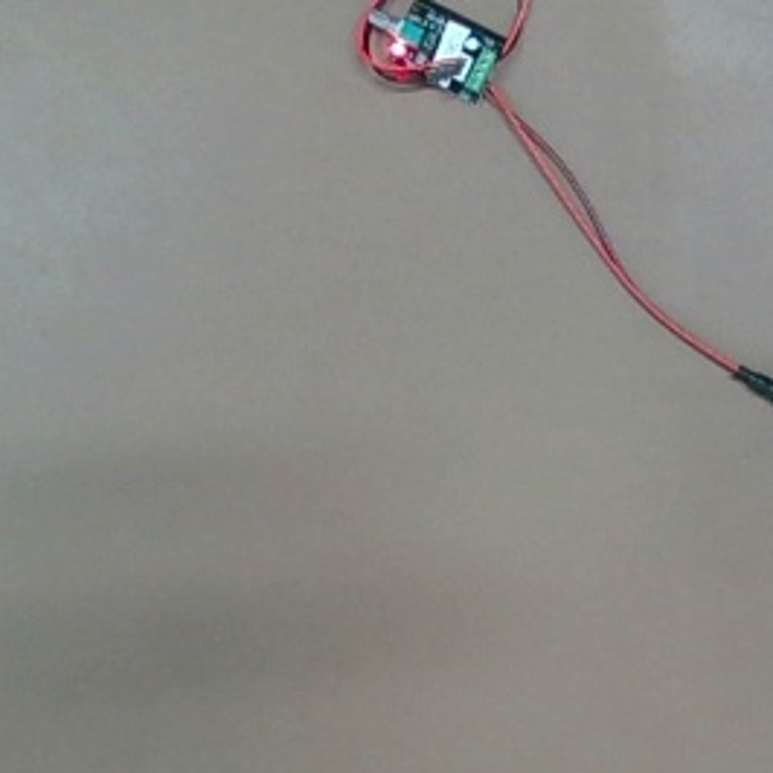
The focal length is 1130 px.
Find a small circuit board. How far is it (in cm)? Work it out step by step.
Pixel: (448, 42)
Edge pixels: (400, 26), (493, 74)
Size in the image = √((493 - 400)² + (74 - 26)²) = 105 px
Real size ≈ 5.1 cm
Distance = focal length · real size / size in the image = 1130 · 5.1 / 105 = 54.9 cm
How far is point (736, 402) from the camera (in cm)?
58.0
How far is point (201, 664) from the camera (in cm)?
60.4
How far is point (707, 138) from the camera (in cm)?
56.0
